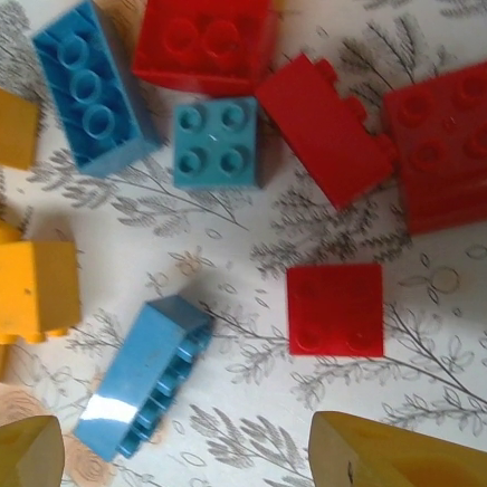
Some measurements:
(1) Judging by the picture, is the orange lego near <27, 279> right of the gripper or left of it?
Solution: Left
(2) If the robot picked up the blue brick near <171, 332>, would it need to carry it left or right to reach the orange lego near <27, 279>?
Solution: Left
